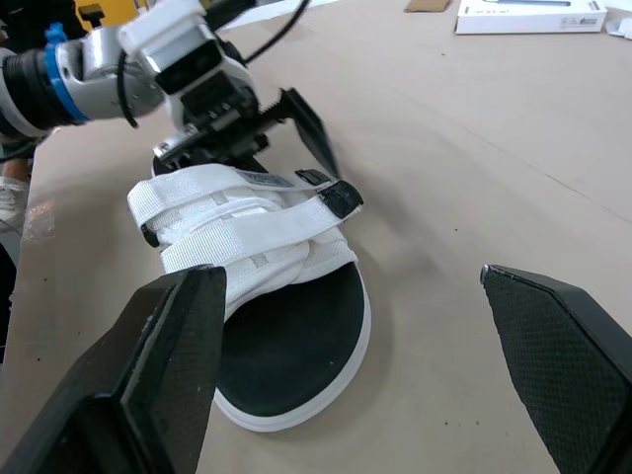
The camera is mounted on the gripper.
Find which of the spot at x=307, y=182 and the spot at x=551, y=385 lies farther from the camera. The spot at x=307, y=182
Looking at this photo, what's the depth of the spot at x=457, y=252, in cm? 24.5 cm
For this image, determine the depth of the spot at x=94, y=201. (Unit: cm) 33.0 cm
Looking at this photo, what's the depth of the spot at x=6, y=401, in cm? 20.5 cm
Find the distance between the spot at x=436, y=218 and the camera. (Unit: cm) 27.0 cm
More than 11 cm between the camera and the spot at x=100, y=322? Yes
